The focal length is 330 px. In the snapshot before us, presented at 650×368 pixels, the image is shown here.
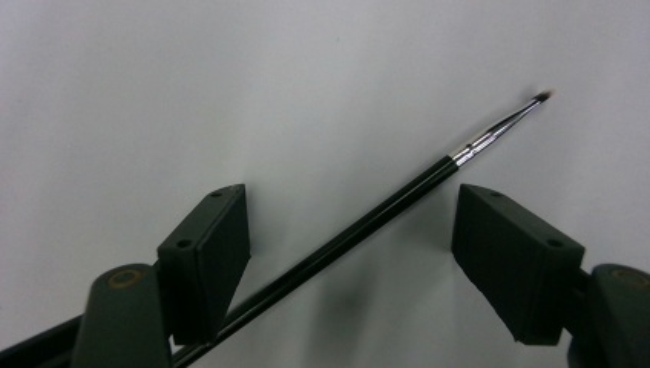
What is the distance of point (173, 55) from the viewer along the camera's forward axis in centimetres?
10.6

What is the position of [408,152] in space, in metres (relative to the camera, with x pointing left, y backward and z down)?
(-0.027, -0.106, -0.010)

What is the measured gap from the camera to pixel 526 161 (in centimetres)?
10.6

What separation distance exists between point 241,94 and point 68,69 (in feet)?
0.188

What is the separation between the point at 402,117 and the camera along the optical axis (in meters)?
0.106

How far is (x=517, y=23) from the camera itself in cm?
10.4

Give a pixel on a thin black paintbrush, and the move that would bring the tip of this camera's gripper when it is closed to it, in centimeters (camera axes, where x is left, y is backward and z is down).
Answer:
(384,210), offset (-0.9, 0.7, 0.1)

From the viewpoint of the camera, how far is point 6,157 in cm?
10.9

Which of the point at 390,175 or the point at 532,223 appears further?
the point at 390,175

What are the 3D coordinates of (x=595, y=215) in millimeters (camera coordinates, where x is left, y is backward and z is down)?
(-87, -106, 10)

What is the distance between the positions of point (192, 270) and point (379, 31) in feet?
0.288

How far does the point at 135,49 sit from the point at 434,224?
0.112 meters

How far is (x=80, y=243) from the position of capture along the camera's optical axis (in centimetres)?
11.0

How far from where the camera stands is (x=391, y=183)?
107mm

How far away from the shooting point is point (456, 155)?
0.348ft

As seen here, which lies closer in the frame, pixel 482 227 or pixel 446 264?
pixel 482 227

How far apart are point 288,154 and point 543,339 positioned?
8.0 centimetres
